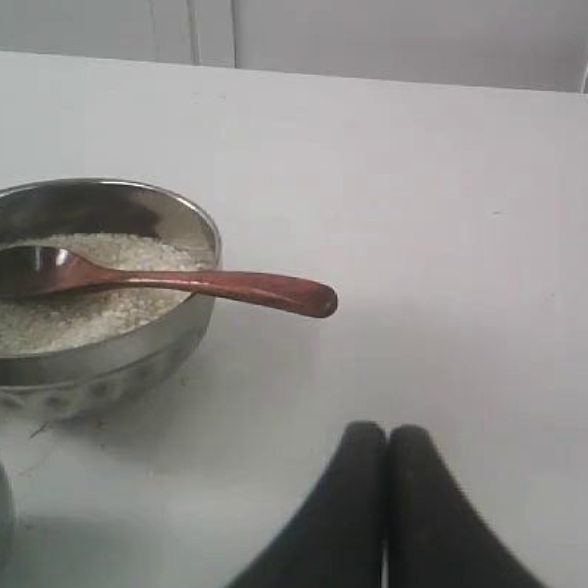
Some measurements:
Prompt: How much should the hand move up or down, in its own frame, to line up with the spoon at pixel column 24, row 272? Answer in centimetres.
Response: down 4.0 cm

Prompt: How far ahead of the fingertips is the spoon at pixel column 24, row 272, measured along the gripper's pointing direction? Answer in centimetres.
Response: 21.7 cm

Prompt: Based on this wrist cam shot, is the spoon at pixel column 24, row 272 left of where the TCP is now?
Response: yes

